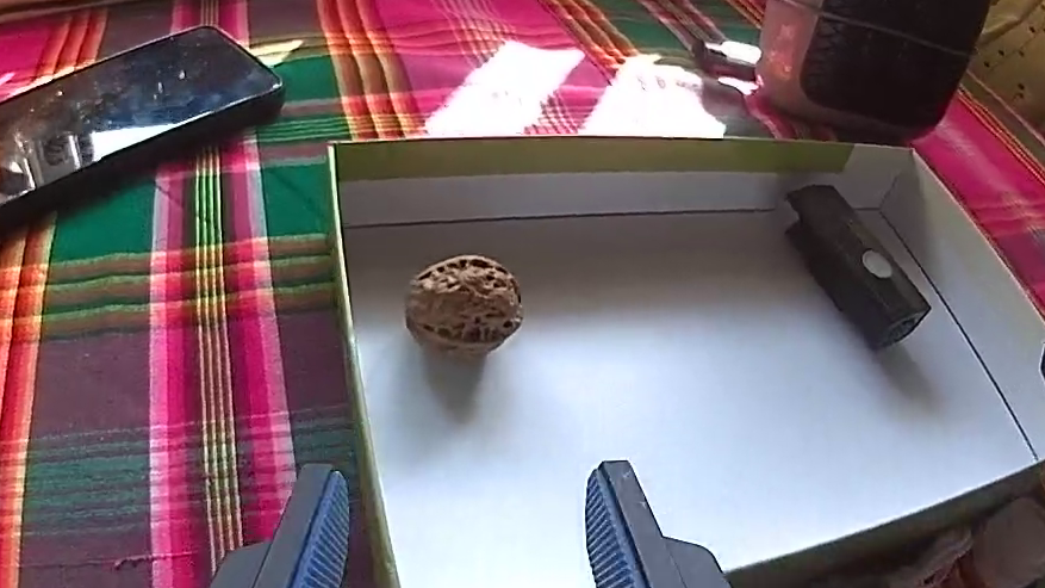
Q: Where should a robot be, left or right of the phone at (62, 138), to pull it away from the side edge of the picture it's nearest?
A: Right
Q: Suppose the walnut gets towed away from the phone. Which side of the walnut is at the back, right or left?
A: Left
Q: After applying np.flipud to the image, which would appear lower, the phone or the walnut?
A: The phone
